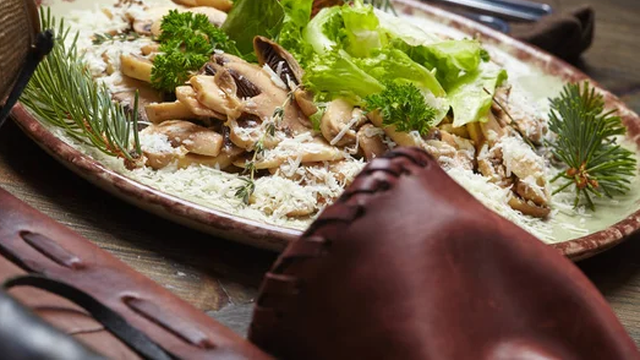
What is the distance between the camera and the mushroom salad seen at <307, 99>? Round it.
54cm
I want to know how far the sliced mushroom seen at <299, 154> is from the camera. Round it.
51cm
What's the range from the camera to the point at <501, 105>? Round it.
58cm
